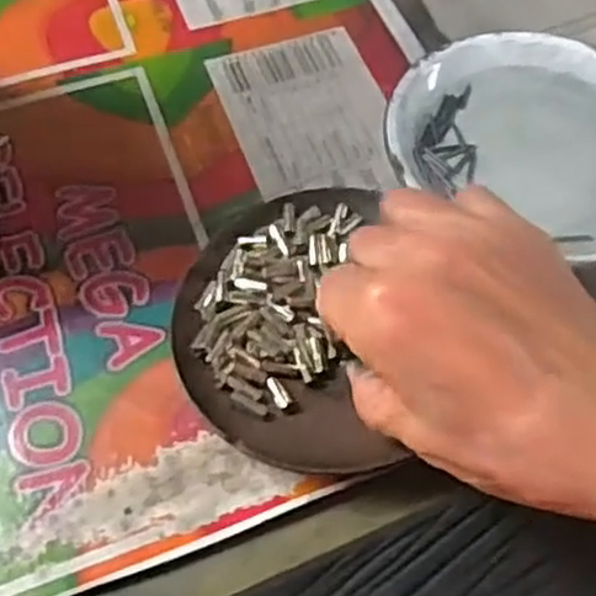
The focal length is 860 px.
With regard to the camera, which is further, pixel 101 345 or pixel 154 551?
pixel 101 345

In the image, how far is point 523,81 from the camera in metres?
0.397

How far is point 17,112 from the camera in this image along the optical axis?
1.295 feet

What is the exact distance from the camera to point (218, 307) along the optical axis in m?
0.319

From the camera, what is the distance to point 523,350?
0.743 ft

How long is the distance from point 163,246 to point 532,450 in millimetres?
186

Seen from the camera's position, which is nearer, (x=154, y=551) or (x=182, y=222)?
(x=154, y=551)

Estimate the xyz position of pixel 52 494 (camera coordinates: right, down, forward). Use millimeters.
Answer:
(-80, 64, 302)

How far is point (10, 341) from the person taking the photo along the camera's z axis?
33.5cm

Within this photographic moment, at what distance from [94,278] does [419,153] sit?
0.475 ft

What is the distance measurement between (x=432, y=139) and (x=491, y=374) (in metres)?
0.178

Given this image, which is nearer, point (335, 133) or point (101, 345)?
point (101, 345)

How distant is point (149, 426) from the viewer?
1.028 ft

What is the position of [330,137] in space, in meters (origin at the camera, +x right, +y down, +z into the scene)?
(0.015, -0.073, 0.383)

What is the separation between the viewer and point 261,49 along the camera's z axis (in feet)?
1.352

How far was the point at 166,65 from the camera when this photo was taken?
0.409m

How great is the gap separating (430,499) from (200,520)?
0.076 m

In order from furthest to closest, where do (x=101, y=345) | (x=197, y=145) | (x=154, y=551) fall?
(x=197, y=145) > (x=101, y=345) > (x=154, y=551)

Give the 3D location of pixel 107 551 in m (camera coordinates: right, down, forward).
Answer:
(-0.059, 0.080, 0.290)

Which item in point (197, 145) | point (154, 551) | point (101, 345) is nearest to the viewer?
point (154, 551)

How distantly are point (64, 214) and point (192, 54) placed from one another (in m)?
0.105

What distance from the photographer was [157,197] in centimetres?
36.7

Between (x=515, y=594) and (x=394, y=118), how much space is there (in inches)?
7.89
